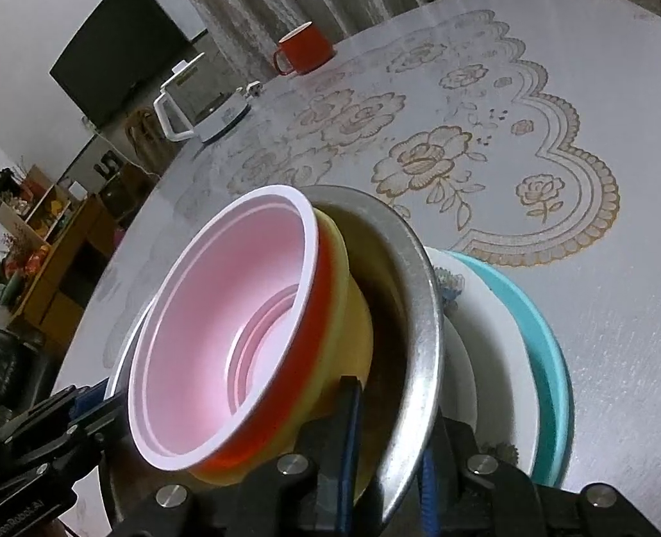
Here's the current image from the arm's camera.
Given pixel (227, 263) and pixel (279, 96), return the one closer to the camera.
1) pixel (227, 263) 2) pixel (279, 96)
1)
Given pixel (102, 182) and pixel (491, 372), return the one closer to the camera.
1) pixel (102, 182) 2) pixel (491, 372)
2)
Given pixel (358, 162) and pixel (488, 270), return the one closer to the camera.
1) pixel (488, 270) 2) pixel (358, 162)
1)
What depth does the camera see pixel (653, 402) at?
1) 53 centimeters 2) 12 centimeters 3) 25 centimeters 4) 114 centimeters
2)
